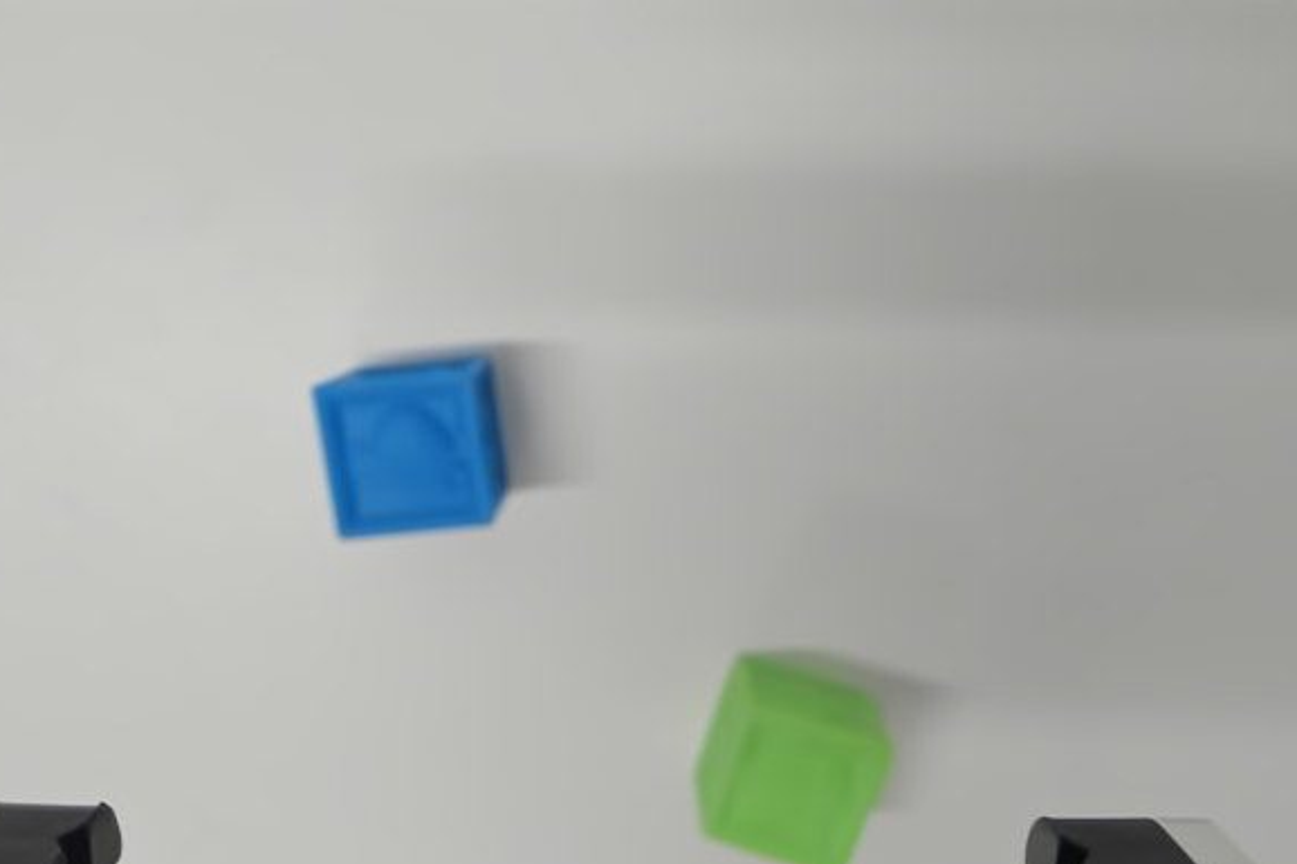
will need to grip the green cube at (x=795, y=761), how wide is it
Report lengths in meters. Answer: I'd estimate 0.068 meters.
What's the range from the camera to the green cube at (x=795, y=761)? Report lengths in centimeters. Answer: Roughly 40.2 centimeters from the viewpoint.
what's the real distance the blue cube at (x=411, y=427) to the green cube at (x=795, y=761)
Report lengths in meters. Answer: I get 0.177 meters.
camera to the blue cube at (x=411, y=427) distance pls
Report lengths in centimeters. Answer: It's roughly 38.3 centimeters from the lens.
